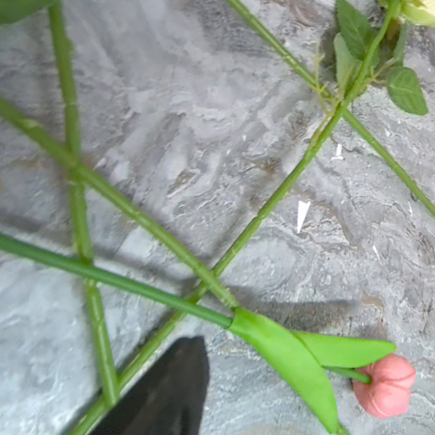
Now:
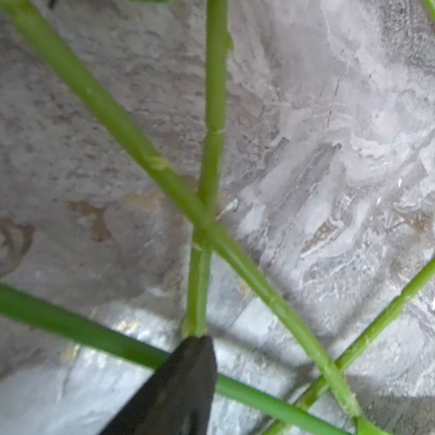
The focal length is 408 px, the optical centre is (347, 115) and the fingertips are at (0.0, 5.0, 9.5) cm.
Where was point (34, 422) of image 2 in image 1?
out of view
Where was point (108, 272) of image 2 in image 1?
[10, 215]
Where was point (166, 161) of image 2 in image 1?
[35, 123]
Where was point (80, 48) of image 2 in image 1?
out of view
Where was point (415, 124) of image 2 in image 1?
[248, 93]
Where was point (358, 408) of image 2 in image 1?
[237, 301]
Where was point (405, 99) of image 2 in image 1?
[234, 75]
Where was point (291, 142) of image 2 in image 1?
[141, 114]
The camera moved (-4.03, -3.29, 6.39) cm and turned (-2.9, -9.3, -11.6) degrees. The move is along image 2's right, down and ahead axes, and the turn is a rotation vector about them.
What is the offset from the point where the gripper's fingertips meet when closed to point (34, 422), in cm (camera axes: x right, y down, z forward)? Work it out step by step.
Same point in image 1: out of view, so can't triangulate
Estimated depth ≈ 9.3 cm
Right of the camera ≈ -7.2 cm
Down from the camera ≈ 6.6 cm
Offset = (right, down, depth) − fingertips = (-7.2, 6.6, 9.3) − (0.0, 5.0, 9.5) = (-7.2, 1.6, -0.2) cm
Between the fingers? no
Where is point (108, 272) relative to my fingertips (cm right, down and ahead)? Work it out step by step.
Same point in image 1: (10, 215)
Lens distortion: small
Without the rotation = (10, 215) rotated by (2.9, 9.3, 11.6) degrees = (101, 129)
Parallax in y = 129 − 272 = -143 px
Pixels from centre = 129 − 115 = 14 px
Depth = (focal length × move down − pixels from centre × move ahead) / parallax = (408 × (-3.29) − 14 × 6.39) / (-143) = (-1342.32 − 89.46) / (-143) = -1431.78 / (-143) = 10.0 cm
Right of the camera ≈ -5.8 cm
Down from the camera ≈ 3.6 cm
Offset = (right, down, depth) − fingertips = (-5.8, 3.6, 10.0) − (0.0, 5.0, 9.5) = (-5.8, -1.4, 0.5) cm
Between the fingers? no
